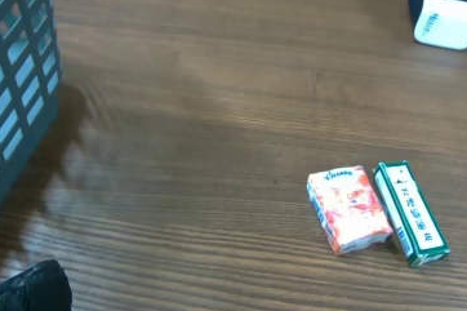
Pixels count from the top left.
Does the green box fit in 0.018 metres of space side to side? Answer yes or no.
no
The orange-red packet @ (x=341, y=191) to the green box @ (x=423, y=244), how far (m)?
That's roughly 0.082 metres.
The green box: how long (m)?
That's around 0.096 metres.
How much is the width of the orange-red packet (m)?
The orange-red packet: about 0.054 metres.
